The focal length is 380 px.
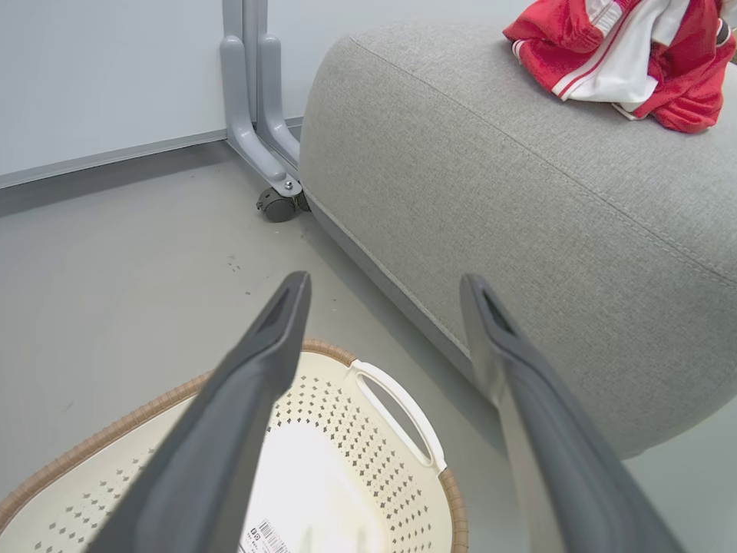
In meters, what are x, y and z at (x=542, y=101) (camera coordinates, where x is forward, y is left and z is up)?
(0.336, -0.161, 0.162)

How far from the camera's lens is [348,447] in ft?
1.328

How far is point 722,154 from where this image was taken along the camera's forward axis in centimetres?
32.4

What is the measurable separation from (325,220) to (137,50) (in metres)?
0.358

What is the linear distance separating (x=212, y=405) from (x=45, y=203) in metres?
0.725

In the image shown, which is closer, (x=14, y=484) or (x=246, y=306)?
(x=14, y=484)

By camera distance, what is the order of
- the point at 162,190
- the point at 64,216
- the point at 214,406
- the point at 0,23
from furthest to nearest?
the point at 162,190, the point at 64,216, the point at 0,23, the point at 214,406

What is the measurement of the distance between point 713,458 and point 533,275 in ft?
1.561

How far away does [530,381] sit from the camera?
75 millimetres

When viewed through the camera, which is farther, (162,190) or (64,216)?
(162,190)

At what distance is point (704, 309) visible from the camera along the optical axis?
10.16 inches

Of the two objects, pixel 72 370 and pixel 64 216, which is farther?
pixel 64 216

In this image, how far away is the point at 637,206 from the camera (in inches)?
11.00

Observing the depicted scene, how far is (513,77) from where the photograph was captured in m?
0.359

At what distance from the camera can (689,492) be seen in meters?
0.472

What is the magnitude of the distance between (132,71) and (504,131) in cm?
52.9

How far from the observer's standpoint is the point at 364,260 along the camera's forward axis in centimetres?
50.7

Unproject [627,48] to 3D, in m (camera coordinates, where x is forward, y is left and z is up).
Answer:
(0.297, -0.219, 0.192)

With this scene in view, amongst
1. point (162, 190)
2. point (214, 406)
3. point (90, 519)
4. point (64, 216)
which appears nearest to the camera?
point (214, 406)

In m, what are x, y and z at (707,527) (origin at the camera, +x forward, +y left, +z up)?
(0.446, -0.427, -0.317)

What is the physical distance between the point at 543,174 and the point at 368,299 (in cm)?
33.6

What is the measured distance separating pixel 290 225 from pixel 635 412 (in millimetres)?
544

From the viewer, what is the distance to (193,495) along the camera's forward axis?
0.054m
